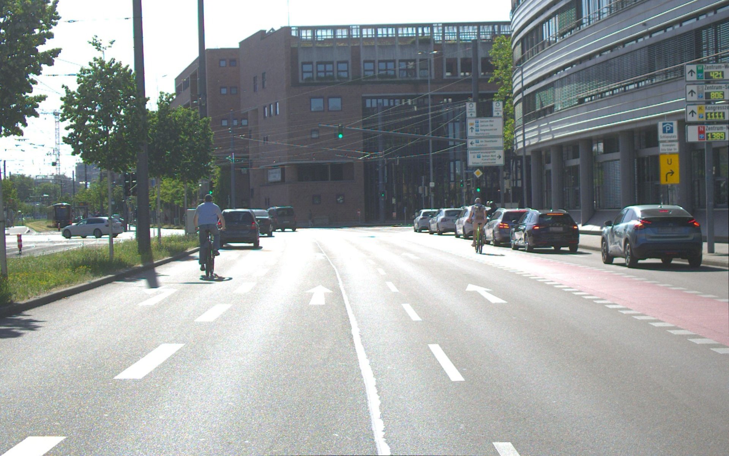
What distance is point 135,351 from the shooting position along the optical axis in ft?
45.8

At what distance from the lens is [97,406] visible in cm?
1020

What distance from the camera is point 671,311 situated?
18.5m

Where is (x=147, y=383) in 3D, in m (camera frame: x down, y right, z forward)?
(1.40, -1.89, 11.47)

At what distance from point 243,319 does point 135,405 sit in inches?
295

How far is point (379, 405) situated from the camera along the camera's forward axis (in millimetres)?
10314

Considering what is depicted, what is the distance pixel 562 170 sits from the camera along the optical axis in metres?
70.5

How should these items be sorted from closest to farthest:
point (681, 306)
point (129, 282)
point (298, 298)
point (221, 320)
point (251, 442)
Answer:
point (251, 442), point (221, 320), point (681, 306), point (298, 298), point (129, 282)

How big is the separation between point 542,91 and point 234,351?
57.7 meters

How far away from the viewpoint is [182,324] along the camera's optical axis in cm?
1716

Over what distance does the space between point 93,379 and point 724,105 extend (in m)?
27.9

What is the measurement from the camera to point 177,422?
9.52 m

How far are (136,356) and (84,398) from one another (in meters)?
2.76

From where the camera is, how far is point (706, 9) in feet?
147

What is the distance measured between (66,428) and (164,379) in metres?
2.55

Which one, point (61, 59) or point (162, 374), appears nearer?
point (162, 374)

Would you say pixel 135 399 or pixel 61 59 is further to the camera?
pixel 61 59

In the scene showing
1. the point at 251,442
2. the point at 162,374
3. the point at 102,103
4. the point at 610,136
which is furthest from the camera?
the point at 610,136

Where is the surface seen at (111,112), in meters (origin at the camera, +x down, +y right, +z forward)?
(-2.96, -6.73, 34.94)

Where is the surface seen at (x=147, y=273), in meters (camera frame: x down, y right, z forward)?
(1.11, -4.78, 28.92)

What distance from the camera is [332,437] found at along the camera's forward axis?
8.92 metres

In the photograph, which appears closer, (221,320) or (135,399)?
(135,399)

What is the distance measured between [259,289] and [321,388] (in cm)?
1269
